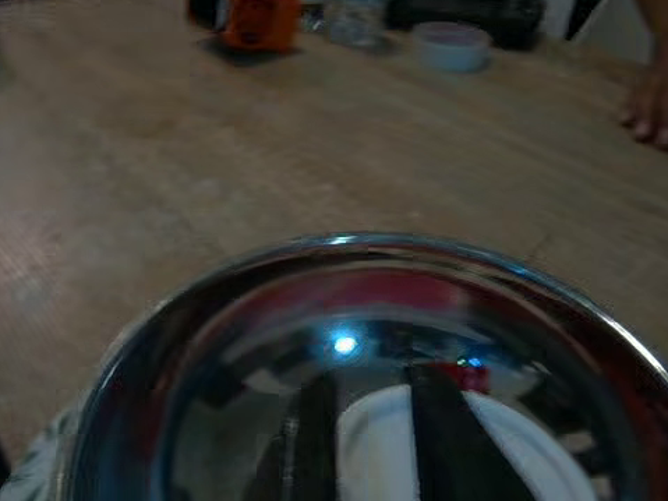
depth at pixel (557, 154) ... 19 in
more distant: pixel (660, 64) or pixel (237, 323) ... pixel (660, 64)
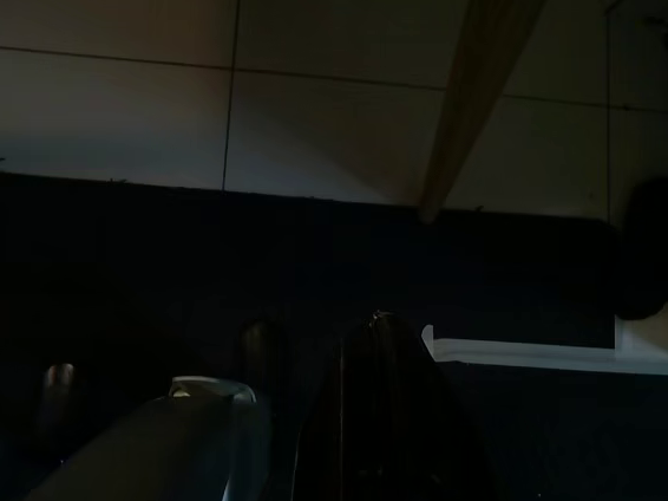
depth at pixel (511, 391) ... 27 in
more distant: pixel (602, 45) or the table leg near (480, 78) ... pixel (602, 45)
